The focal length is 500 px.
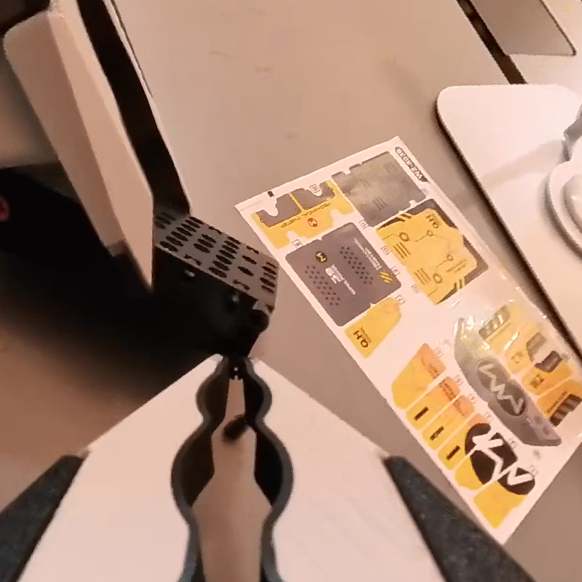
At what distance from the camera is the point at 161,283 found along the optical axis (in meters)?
0.15

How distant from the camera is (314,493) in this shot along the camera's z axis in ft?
0.27

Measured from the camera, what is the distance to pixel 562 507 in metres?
0.23

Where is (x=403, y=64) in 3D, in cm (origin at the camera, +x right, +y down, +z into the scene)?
(6.7, -13.5, 37.2)

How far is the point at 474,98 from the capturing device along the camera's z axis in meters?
0.38

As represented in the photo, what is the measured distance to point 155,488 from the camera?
0.08 metres

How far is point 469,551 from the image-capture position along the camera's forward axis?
7.2 cm

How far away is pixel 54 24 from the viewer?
0.12m

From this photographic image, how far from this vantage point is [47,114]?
0.418 ft

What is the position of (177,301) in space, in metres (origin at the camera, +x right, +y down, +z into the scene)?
(-0.035, 0.004, 0.151)

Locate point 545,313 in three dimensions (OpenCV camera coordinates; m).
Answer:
(0.142, 0.018, 0.305)

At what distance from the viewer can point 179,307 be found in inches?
5.96

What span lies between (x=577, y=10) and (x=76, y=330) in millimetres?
550
